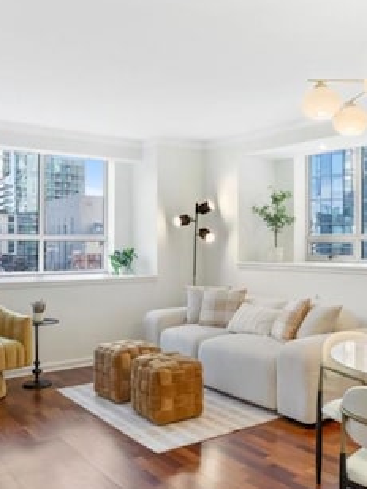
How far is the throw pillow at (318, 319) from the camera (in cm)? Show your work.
Endpoints: (296, 337), (341, 306)
Actual span ≈ 44.6 cm
Apparent span = sqrt((341 - 296)^2 + (337 - 306)^2) = 55 px
Focal length ≈ 530 px
Depth = focal length * actual span / apparent span = 530 * 44.6 / 55 = 429.8 cm
